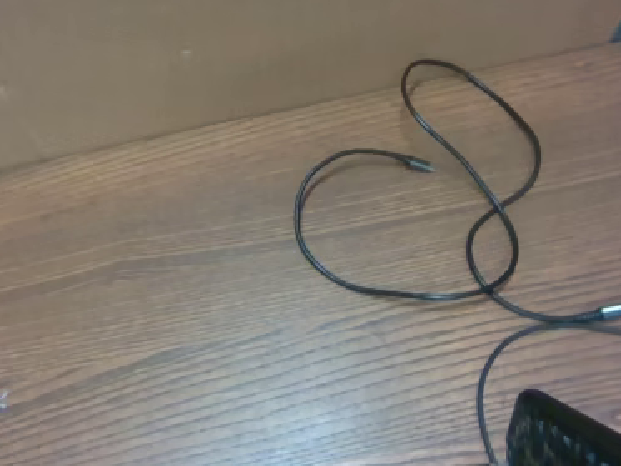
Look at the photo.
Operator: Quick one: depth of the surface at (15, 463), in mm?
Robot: roughly 441 millimeters
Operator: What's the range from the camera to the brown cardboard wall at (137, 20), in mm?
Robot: roughly 478 millimeters
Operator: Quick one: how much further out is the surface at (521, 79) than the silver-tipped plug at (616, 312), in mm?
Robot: roughly 136 millimeters
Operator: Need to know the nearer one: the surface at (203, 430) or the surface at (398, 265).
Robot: the surface at (203, 430)
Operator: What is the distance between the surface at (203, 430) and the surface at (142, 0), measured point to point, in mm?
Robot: roughly 379 millimeters
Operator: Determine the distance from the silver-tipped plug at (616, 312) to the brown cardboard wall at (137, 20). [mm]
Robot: roughly 495 millimeters
